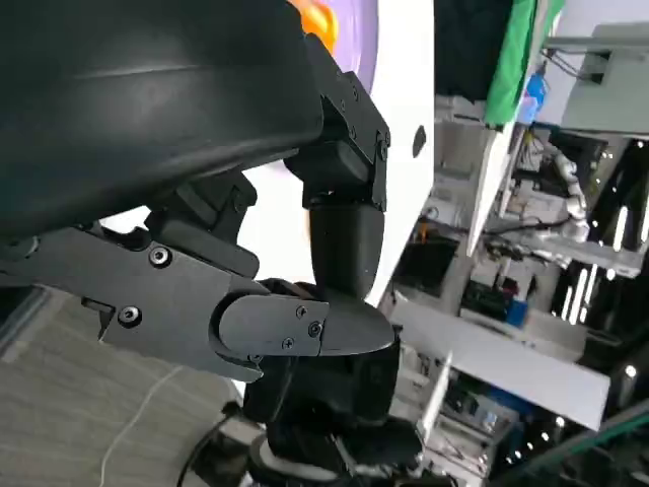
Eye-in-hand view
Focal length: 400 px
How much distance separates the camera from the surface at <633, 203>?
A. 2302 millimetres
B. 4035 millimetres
B.

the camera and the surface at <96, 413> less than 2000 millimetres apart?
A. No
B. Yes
B.

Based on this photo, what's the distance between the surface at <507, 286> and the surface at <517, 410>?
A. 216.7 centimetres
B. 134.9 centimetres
B.

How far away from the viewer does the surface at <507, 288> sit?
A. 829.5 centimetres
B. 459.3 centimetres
B.

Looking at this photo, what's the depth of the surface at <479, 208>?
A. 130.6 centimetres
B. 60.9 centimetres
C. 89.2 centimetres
A.

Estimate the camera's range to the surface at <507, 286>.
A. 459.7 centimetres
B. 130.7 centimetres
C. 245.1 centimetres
A.

